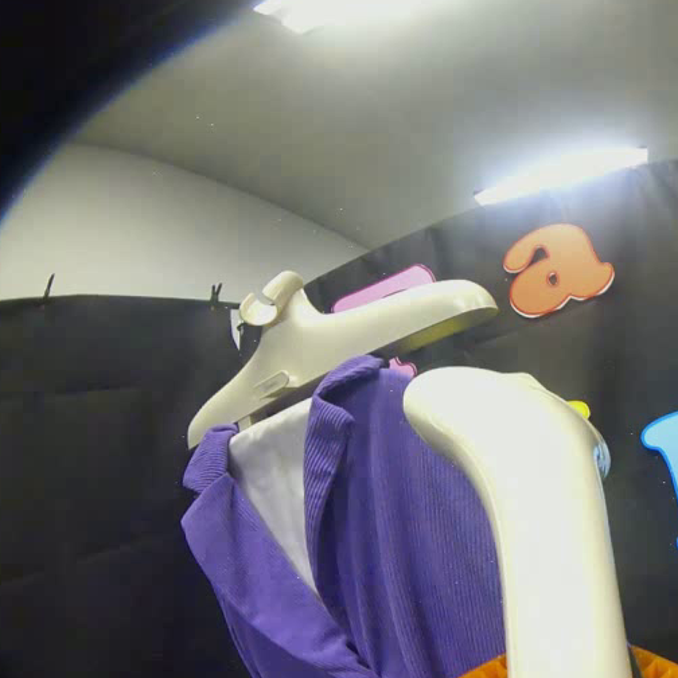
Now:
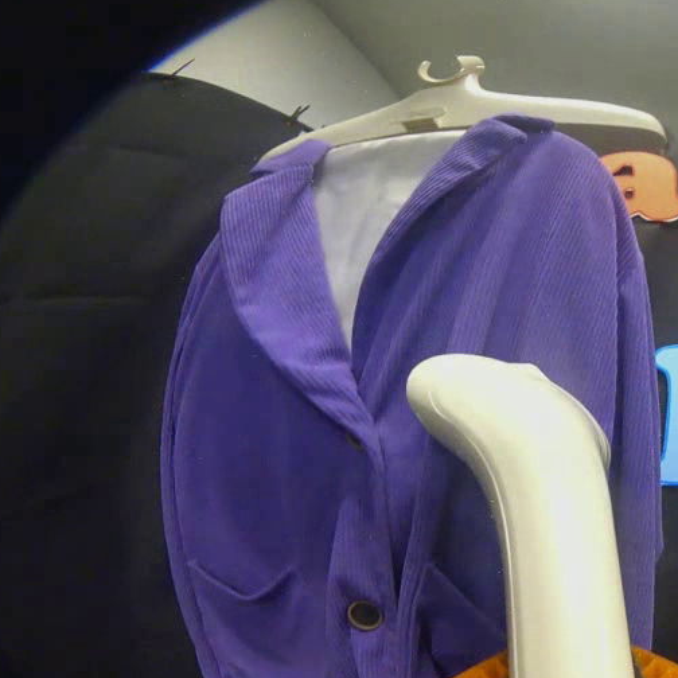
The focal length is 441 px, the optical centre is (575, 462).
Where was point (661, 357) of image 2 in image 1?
[648, 437]
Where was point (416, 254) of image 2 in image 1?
[340, 547]
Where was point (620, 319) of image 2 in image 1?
hidden
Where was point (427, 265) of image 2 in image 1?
[352, 555]
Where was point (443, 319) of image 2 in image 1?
[385, 598]
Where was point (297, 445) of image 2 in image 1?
out of view
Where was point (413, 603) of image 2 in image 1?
out of view
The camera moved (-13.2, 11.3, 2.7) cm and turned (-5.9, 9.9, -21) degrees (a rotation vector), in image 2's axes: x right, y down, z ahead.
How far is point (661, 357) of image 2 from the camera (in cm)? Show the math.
Same point in image 1: (648, 437)
Lens distortion: too large to triangulate
Depth by eye ≈ 81.2 cm
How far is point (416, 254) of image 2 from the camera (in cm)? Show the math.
Same point in image 1: (340, 547)
Lens distortion: too large to triangulate
Depth by eye ≈ 22.7 cm
